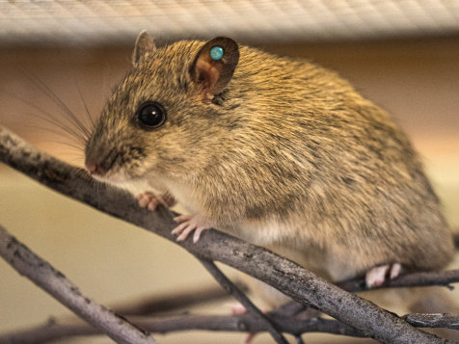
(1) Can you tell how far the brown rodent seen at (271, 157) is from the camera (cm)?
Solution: 35.4 cm
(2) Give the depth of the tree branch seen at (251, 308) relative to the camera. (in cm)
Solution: 35.6 cm
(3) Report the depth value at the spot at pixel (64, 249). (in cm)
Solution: 41.3 cm
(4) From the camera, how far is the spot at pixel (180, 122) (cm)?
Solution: 33.3 cm
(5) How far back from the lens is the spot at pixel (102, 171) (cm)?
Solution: 32.3 cm
